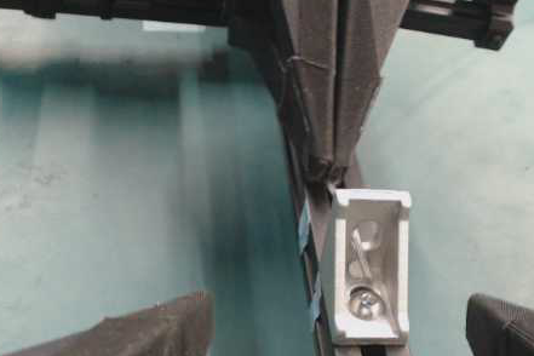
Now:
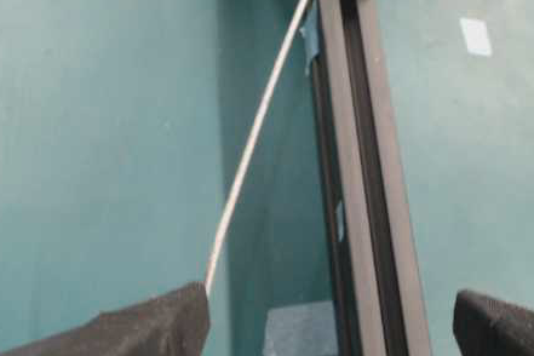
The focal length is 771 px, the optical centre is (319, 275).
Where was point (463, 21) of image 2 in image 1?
hidden
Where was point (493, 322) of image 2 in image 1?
on the gripper
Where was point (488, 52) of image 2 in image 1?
out of view
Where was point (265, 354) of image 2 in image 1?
out of view
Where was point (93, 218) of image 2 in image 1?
out of view
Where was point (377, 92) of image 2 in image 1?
out of view
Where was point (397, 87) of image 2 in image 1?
out of view
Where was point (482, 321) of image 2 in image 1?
on the gripper
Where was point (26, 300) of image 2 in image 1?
out of view
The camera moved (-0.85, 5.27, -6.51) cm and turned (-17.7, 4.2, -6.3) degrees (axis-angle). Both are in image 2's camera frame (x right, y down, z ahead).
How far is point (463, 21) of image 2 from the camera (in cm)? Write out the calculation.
Same point in image 1: hidden, so can't triangulate
Estimated depth ≈ 31.5 cm
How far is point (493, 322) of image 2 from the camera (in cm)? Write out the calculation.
Same point in image 1: it moves with the camera, so can't triangulate
Estimated depth ≈ 14.4 cm
